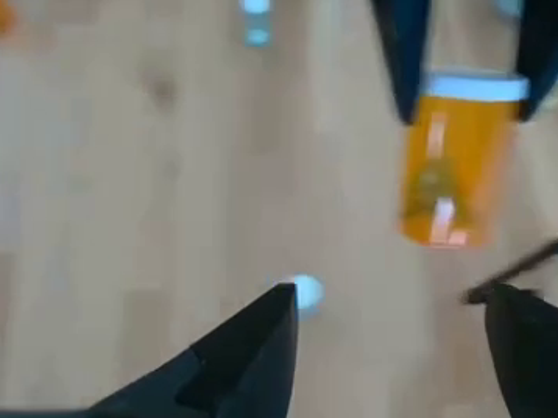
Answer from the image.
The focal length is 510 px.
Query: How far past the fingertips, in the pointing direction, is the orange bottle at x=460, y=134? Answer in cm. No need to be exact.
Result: 9 cm
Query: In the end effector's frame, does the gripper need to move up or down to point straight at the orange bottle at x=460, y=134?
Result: Up
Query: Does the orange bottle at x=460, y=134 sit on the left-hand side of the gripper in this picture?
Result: No
